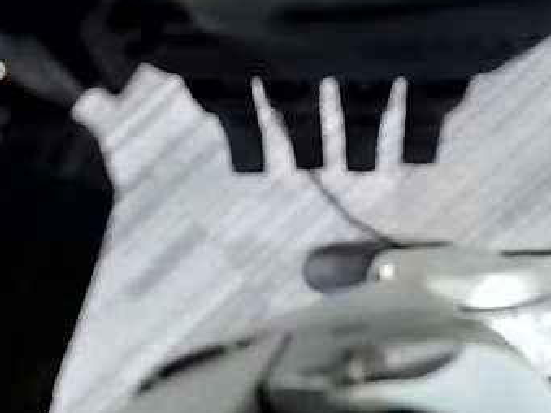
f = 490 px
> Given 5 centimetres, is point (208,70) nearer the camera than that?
No
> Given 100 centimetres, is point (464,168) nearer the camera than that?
Yes
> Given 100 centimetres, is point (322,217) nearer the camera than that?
Yes
